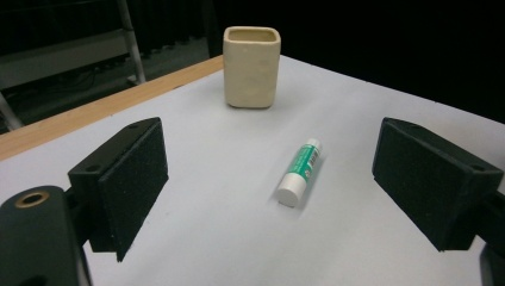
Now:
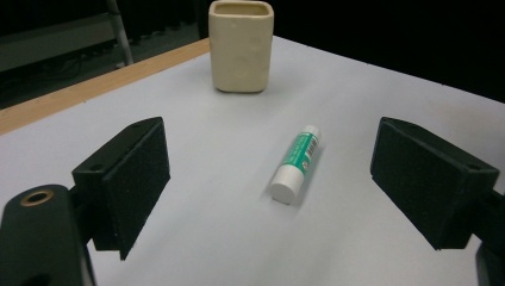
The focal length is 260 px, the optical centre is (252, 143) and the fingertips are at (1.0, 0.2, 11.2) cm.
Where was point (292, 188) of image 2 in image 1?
[296, 193]
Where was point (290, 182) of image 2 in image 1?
[294, 188]
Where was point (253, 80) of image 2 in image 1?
[261, 97]
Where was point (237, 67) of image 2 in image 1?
[247, 86]
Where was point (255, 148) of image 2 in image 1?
[263, 158]
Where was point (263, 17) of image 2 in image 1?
[271, 43]
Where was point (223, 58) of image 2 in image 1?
[235, 78]
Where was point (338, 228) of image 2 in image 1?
[337, 227]
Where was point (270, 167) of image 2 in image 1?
[277, 175]
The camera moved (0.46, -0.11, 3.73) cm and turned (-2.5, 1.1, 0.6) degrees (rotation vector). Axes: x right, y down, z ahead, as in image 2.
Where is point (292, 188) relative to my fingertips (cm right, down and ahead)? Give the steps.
In image 1: (296, 193)
Lens distortion: small
With the camera's turn undone = (296, 193) rotated by (2.5, -1.1, -0.6) degrees = (291, 181)
Shift in y = 181 − 188 = -7 px, too small to triangulate
Estimated depth ≈ 22.4 cm
Right of the camera = (x − centre x) × depth ÷ focal length = (292 − 252) × 22.4 ÷ 260 = 3.4 cm
Down from the camera = (y − centre y) × depth ÷ focal length = (188 − 143) × 22.4 ÷ 260 = 3.9 cm
Offset = (right, down, depth) − fingertips = (3.4, 3.9, 22.4) − (1.0, 0.2, 11.2) = (2.4, 3.7, 11.2) cm
Between the fingers? no
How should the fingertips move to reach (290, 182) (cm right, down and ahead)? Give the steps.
In image 1: (294, 188)
Lens distortion: small
With the camera's turn undone = (294, 188) rotated by (2.5, -1.1, -0.6) degrees = (289, 176)
Shift in y = 176 − 182 = -6 px, too small to triangulate
Estimated depth ≈ 22.7 cm
Right of the camera = (x − centre x) × depth ÷ focal length = (290 − 252) × 22.7 ÷ 260 = 3.3 cm
Down from the camera = (y − centre y) × depth ÷ focal length = (182 − 143) × 22.7 ÷ 260 = 3.4 cm
Offset = (right, down, depth) − fingertips = (3.3, 3.4, 22.7) − (1.0, 0.2, 11.2) = (2.3, 3.2, 11.5) cm
Between the fingers? no
